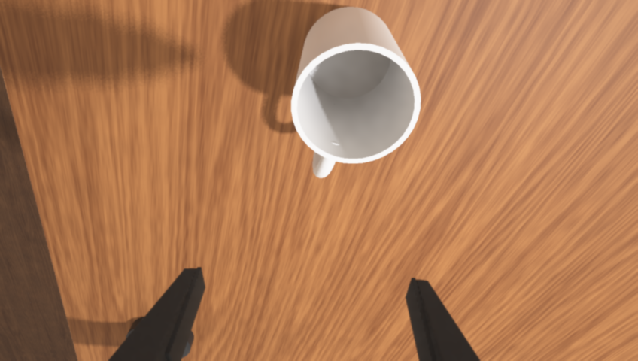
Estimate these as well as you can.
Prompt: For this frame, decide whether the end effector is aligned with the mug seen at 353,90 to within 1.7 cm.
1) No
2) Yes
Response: 1

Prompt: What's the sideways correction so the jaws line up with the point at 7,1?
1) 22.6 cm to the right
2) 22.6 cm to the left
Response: 2

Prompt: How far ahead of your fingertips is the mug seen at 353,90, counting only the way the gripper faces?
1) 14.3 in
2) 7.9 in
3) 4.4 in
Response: 2

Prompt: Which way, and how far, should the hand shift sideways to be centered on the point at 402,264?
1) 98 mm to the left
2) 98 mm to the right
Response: 2

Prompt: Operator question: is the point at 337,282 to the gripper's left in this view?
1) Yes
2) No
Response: 2

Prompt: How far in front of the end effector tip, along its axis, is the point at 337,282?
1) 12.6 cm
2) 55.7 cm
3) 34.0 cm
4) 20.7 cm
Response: 4

